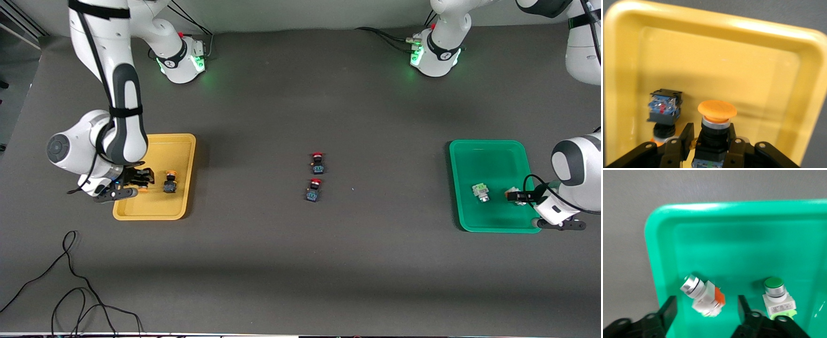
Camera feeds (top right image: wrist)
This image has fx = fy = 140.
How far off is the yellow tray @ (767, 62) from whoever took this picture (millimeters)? It's 181 mm away.
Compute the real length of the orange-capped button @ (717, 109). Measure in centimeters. That's around 3.9 cm.
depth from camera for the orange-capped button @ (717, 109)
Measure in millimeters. Approximately 133 mm.
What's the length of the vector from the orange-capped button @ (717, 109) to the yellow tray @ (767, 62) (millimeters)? About 99 mm, straight-line.
